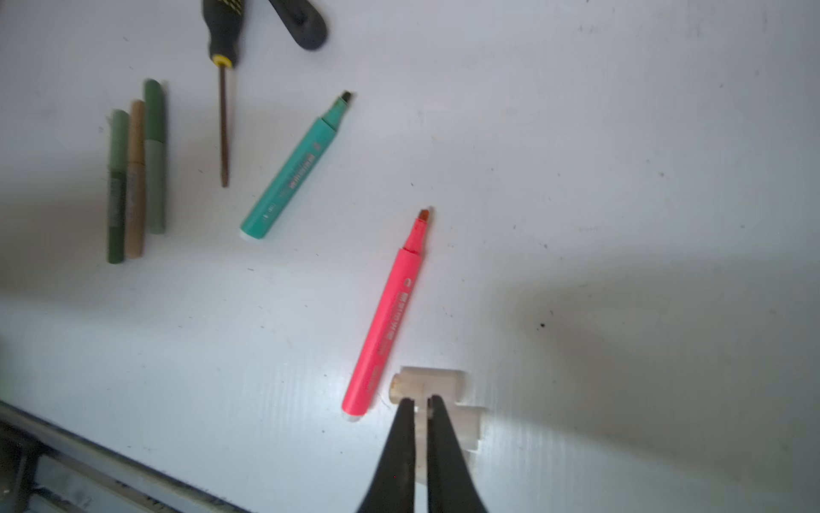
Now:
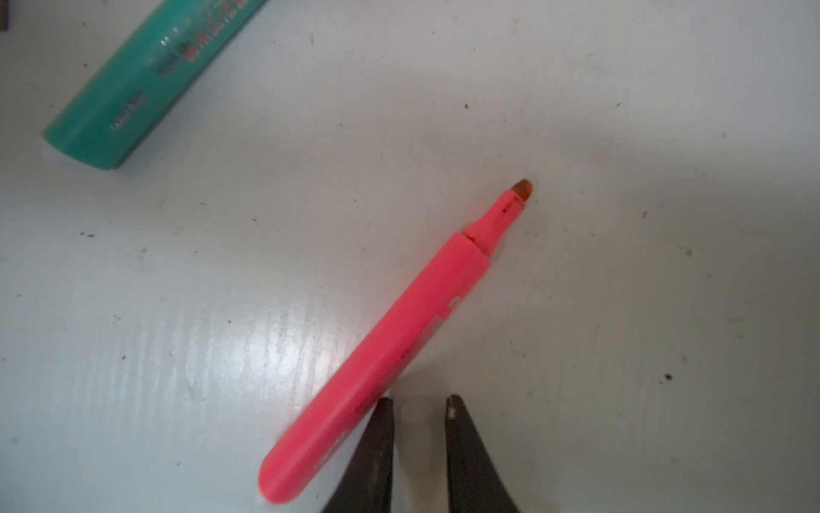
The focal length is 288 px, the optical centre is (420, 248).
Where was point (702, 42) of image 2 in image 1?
[538, 125]
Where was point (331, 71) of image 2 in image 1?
[349, 179]
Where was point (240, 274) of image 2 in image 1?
[310, 280]
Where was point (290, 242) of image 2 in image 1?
[332, 262]
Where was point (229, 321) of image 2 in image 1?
[306, 304]
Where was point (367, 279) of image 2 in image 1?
[368, 278]
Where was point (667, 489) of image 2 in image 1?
[552, 401]
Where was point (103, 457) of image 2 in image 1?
[254, 374]
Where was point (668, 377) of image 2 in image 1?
[542, 325]
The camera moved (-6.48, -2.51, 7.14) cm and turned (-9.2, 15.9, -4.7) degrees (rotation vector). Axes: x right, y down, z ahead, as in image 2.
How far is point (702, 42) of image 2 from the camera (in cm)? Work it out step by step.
Same point in image 1: (538, 125)
Lens distortion: small, but non-square pixels can throw off triangulation
Depth by eye: about 9.4 cm
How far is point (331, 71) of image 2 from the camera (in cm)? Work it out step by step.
Same point in image 1: (349, 179)
Lens distortion: small, but non-square pixels can throw off triangulation
Depth by eye: about 9.4 cm
